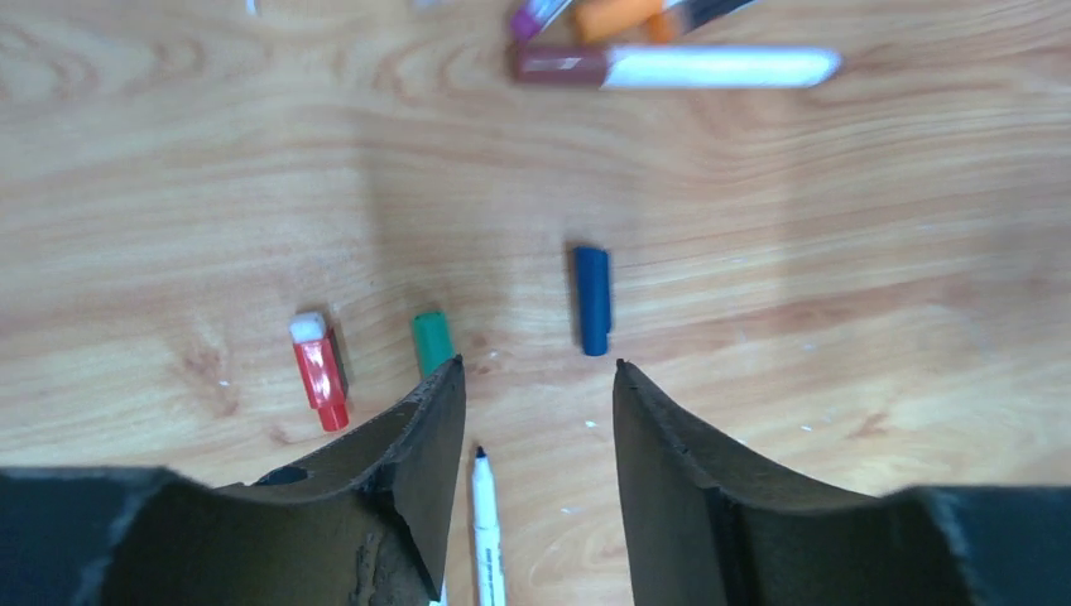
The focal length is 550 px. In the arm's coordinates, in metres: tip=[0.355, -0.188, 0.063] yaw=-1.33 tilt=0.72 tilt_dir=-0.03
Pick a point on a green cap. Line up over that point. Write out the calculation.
Green cap: at (430, 322)
Where the gripper would land: (505, 324)
Error right in the picture ≈ -0.027 m
Error up in the picture ≈ 0.004 m
Picture right, in the arm's axes = (cos(yaw), sin(yaw)) = (cos(-1.33), sin(-1.33)) = (0.238, -0.971)
Picture up, in the arm's axes = (-sin(yaw), cos(yaw)) = (0.971, 0.238)
Move = error right × picture right + error up × picture up = -0.027 × (0.238, -0.971) + 0.004 × (0.971, 0.238) = (-0.003, 0.027) m
Goal = tip + move = (0.355, -0.188) + (-0.003, 0.027) = (0.352, -0.161) m
Distance to move = √((-0.003)² + 0.027²) = 0.027 m
Already lined up (within 0.02 m)? 0.027 ≥ 0.02, so no
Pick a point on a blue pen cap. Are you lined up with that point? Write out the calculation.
Blue pen cap: at (589, 258)
Where the gripper would land: (505, 324)
Error right in the picture ≈ 0.029 m
Error up in the picture ≈ 0.025 m
Picture right, in the arm's axes = (cos(yaw), sin(yaw)) = (cos(-1.33), sin(-1.33)) = (0.238, -0.971)
Picture up, in the arm's axes = (-sin(yaw), cos(yaw)) = (0.971, 0.238)
Move = error right × picture right + error up × picture up = 0.029 × (0.238, -0.971) + 0.025 × (0.971, 0.238) = (0.031, -0.022) m
Goal = tip + move = (0.355, -0.188) + (0.031, -0.022) = (0.386, -0.210) m
Distance to move = √(0.031² + (-0.022)²) = 0.038 m
Lined up (within 0.02 m)? 0.038 ≥ 0.02, so no
